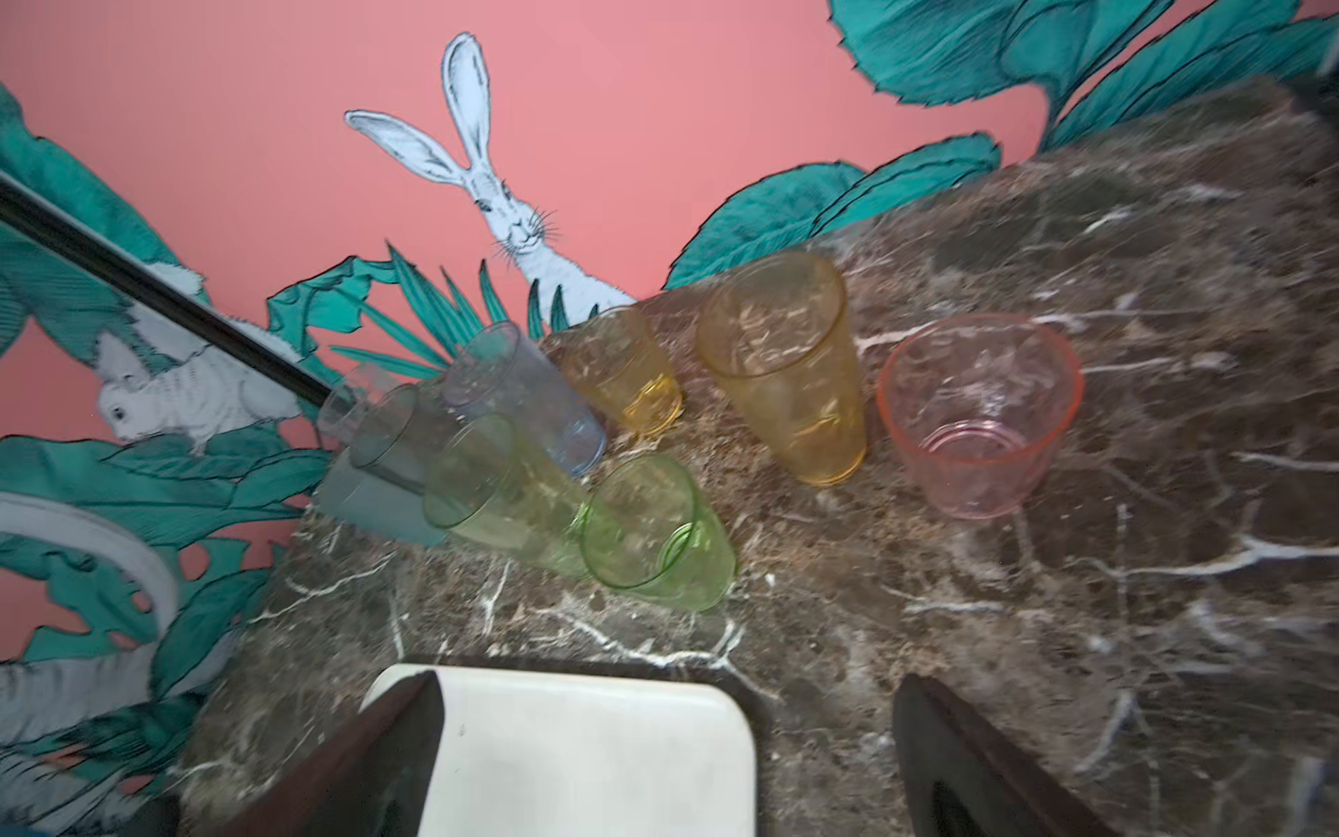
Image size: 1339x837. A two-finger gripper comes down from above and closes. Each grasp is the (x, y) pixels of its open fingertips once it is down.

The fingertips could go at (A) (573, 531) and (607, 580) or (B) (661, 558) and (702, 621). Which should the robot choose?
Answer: B

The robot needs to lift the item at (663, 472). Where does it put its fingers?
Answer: [[635, 612], [703, 478]]

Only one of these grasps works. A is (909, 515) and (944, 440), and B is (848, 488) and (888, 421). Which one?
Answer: A

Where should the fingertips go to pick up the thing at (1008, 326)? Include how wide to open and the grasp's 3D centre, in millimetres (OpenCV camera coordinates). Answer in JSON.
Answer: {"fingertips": [[999, 442], [1006, 525]], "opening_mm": 43, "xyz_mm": [168, 24, 231]}

